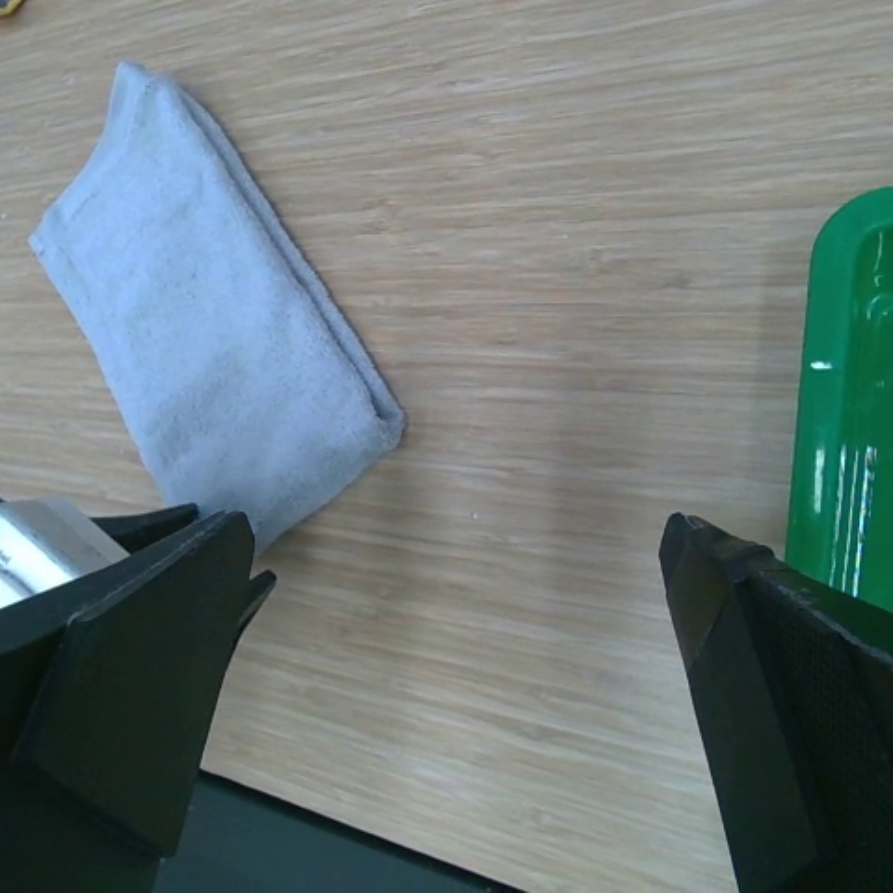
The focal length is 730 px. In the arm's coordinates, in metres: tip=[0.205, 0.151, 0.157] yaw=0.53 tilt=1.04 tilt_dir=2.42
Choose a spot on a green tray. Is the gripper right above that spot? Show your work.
Green tray: pixel (836, 242)
Where the gripper would land: (636, 524)
Offset right in the image ≈ 0.071 m
Offset up in the image ≈ 0.078 m
Image right, in the arm's axes = (cos(yaw), sin(yaw)) = (cos(0.53), sin(0.53)) = (0.863, 0.506)
Image up, in the arm's axes = (-sin(yaw), cos(yaw)) = (-0.506, 0.863)
Move = offset right × image right + offset up × image up = 0.071 × (0.863, 0.506) + 0.078 × (-0.506, 0.863) = (0.022, 0.103) m
New position = tip + move = (0.205, 0.151) + (0.022, 0.103) = (0.227, 0.254) m
Distance to move = √(0.022² + 0.103²) = 0.105 m
Lined up (within 0.02 m)? 0.105 ≥ 0.02, so no
